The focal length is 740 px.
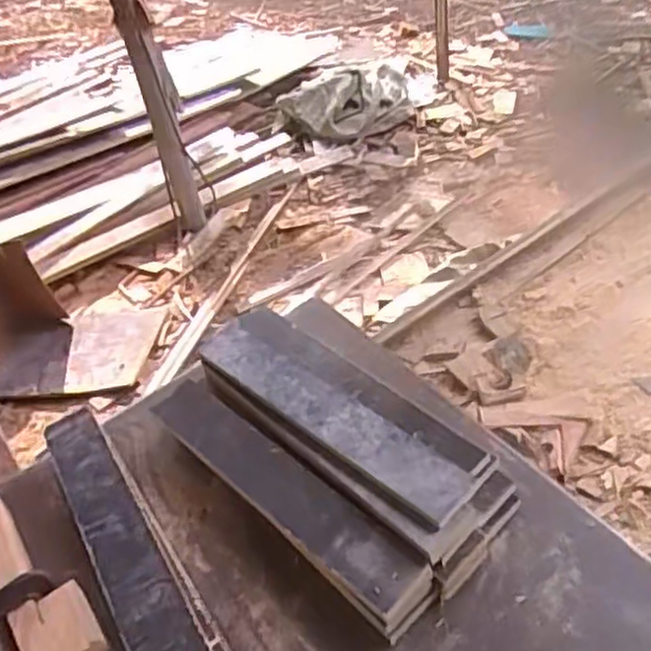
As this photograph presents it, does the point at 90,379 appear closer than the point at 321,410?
No

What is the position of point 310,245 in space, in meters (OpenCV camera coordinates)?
(-0.049, -0.283, 2.582)

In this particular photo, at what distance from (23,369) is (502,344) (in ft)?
5.571

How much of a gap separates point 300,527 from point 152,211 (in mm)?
2093

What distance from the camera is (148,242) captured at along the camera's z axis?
2633mm

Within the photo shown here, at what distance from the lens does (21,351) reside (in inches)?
91.55

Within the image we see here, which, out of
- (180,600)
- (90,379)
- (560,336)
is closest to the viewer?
(180,600)

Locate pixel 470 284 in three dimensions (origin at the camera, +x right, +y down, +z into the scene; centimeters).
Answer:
(23.1, -6.7, 115.7)

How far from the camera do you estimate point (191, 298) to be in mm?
2380

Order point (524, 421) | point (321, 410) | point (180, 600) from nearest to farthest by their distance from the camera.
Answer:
1. point (180, 600)
2. point (321, 410)
3. point (524, 421)

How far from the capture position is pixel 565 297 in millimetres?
1155

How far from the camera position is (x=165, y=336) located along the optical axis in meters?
2.267

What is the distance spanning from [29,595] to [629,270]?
95.1 centimetres

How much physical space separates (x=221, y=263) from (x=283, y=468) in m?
1.745

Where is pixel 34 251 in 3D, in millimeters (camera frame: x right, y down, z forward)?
(-986, -259, 2591)

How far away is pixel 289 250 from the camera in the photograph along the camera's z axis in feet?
8.432

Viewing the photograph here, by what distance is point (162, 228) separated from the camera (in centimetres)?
265.0

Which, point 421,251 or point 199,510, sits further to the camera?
point 421,251

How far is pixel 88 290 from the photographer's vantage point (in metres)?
2.654

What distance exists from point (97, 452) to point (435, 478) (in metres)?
0.409

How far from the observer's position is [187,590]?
762 mm

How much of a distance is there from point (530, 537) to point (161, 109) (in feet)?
7.166

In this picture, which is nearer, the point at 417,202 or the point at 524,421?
the point at 524,421
